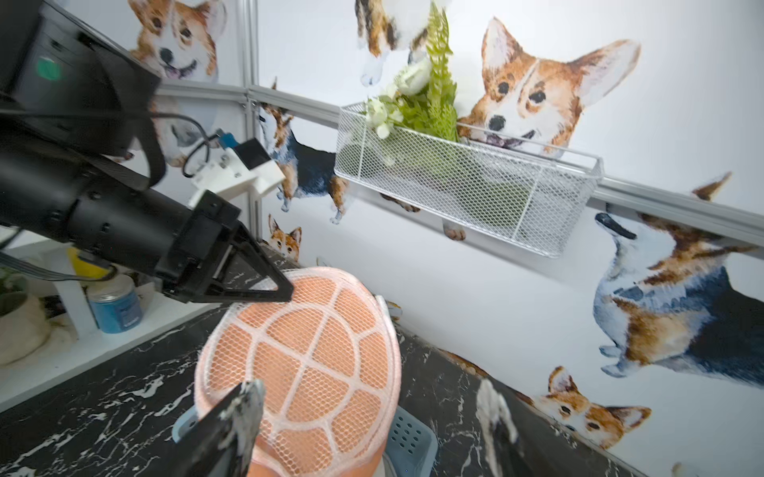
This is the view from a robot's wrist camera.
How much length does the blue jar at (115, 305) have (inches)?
around 3.7 inches
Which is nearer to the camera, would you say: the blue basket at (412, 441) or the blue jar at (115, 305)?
the blue basket
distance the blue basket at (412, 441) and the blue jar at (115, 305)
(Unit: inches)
around 22.1 inches
